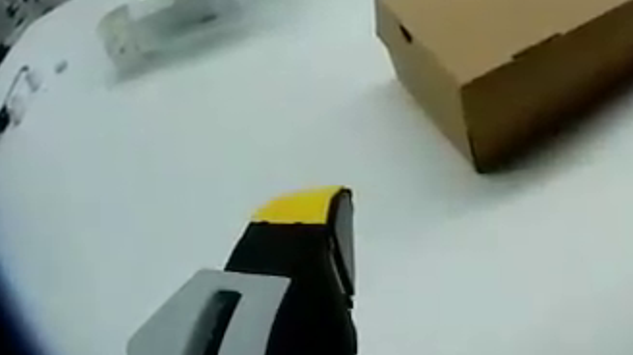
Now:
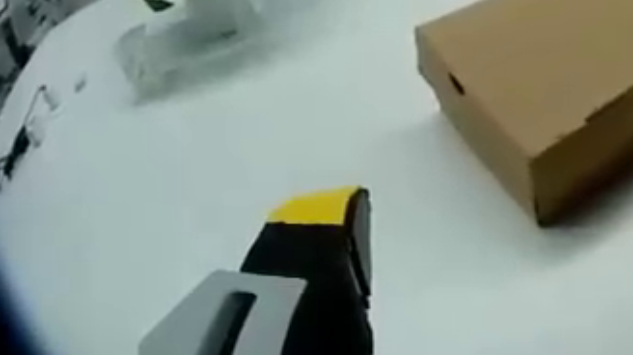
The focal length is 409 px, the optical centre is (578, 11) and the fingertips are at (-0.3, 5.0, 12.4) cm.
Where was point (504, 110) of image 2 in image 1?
[444, 50]
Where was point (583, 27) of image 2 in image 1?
out of view
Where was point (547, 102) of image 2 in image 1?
[482, 44]
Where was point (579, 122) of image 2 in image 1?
[507, 58]
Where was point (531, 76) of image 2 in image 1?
[471, 26]
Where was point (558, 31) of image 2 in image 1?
out of view
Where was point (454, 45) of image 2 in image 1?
[407, 5]
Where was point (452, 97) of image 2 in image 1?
[402, 48]
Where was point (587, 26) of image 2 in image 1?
out of view
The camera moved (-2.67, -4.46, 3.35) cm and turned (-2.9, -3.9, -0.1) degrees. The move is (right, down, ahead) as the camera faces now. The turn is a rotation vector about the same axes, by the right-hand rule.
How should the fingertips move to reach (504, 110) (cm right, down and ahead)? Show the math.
Match in image 1: (444, 50)
Lens distortion: small
With the camera's turn undone = (444, 50) rotated by (2.9, 3.9, 0.1) degrees = (475, 28)
Shift in y = 28 − 110 = -82 px
Pixels from centre = 28 − 11 = 17 px
Depth = (focal length × move down − pixels from centre × move ahead) / shift = (409 × (-4.46) − 17 × 3.35) / (-82) = (-1824.14 − 56.95) / (-82) = -1881.09 / (-82) = 22.9 cm
Right of the camera ≈ -4.3 cm
Down from the camera ≈ 5.7 cm
From the fingertips = (right, down, depth) − fingertips = (-4.3, 5.7, 22.9) − (-0.3, 5.0, 12.4) = (-4.0, 0.7, 10.5) cm
Between the fingers? no
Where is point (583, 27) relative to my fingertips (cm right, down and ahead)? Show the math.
Match in image 1: out of view, so can't triangulate
Depth ≈ 29.5 cm
Right of the camera = (x − centre x) × depth / focal length = (583 − 578) × 29.5 / 409 = 0.4 cm
Down from the camera = (y − centre y) × depth / focal length = (27 − 11) × 29.5 / 409 = 1.2 cm
From the fingertips = (right, down, depth) − fingertips = (0.4, 1.2, 29.5) − (-0.3, 5.0, 12.4) = (0.7, -3.8, 17.1) cm
Between the fingers? no
